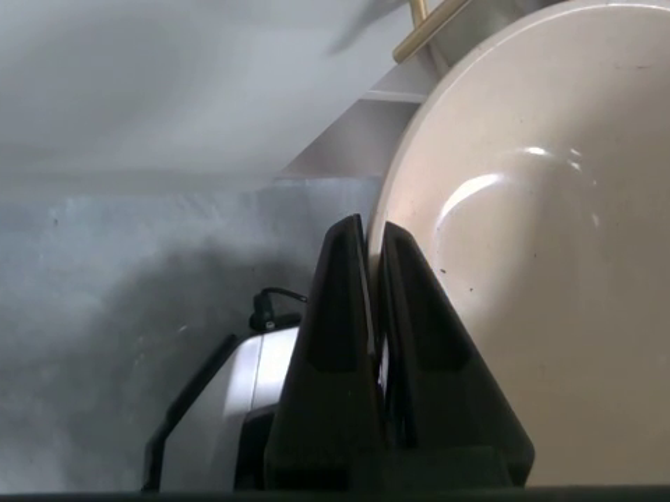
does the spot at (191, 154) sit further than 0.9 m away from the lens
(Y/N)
N.
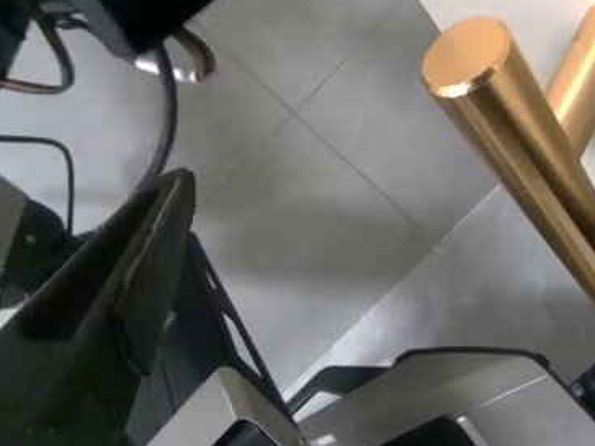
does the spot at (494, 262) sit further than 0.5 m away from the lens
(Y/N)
Y.
